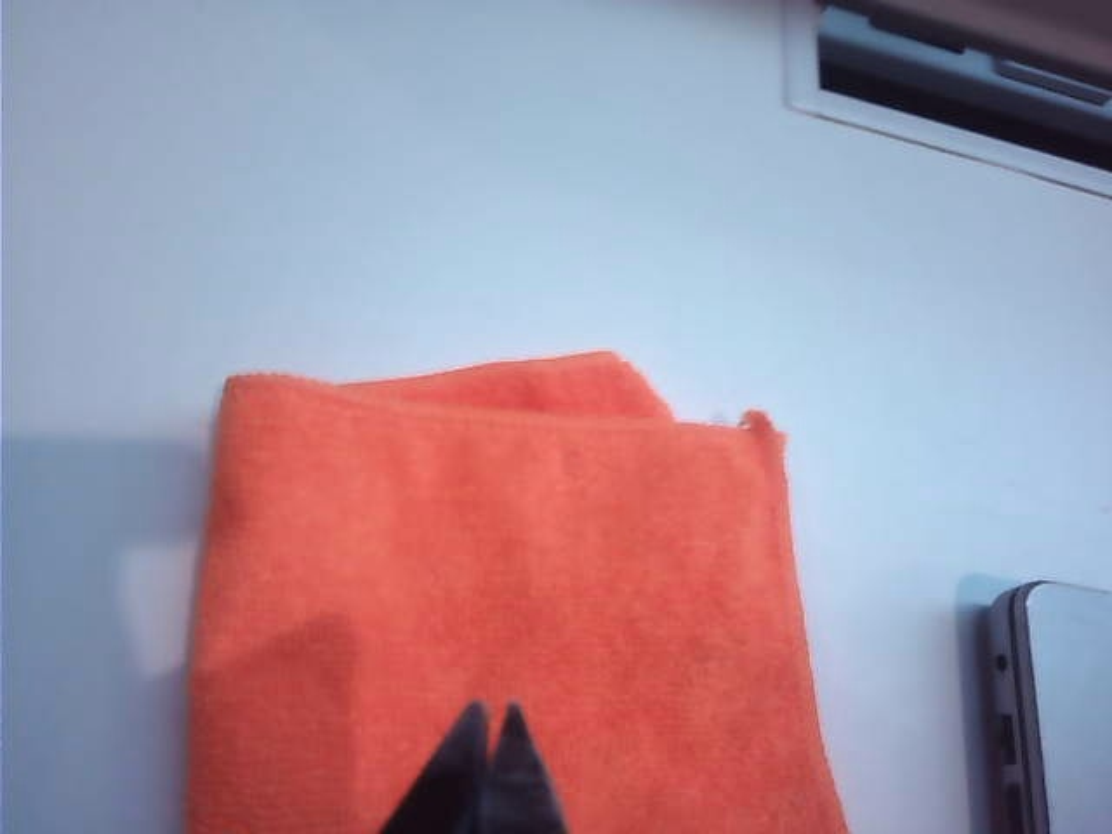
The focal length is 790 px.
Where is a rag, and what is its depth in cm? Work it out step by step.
Pixel: (494, 600)
Edges: (197, 593), (800, 593)
Apparent span = 800 - 197 = 603 px
Real span ≈ 15.4 cm
Depth = focal length * real span / apparent span = 790 * 15.4 / 603 = 20.2 cm
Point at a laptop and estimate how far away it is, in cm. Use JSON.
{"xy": [1050, 706], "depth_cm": 21.4}
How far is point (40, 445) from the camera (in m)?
0.200
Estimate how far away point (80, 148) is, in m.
0.236
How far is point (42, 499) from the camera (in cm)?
19.5
